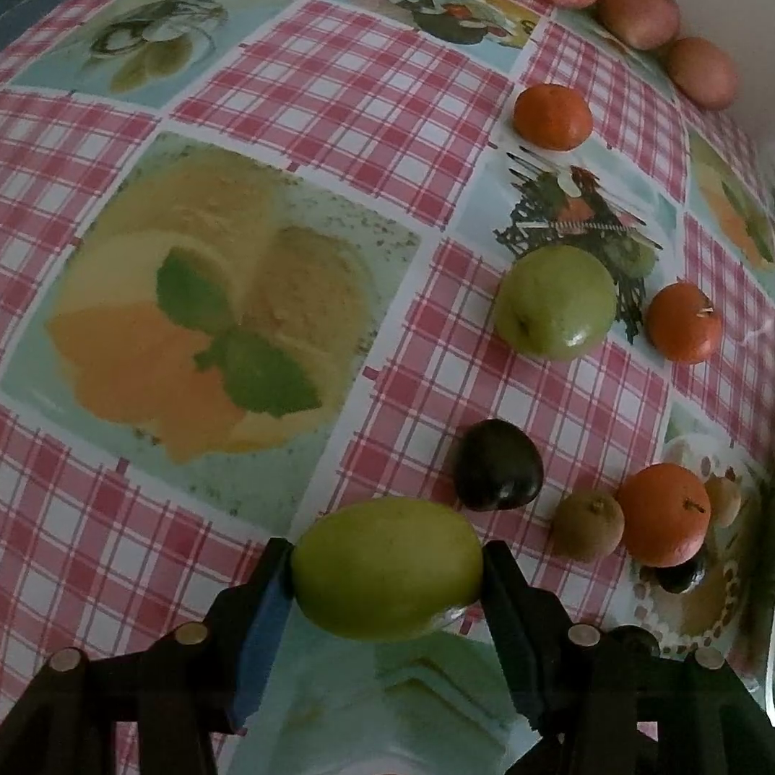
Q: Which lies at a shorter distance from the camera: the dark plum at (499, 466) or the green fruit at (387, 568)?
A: the green fruit
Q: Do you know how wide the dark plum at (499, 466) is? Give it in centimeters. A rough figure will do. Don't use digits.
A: three centimetres
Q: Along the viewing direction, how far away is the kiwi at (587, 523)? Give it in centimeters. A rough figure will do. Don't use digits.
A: thirteen centimetres
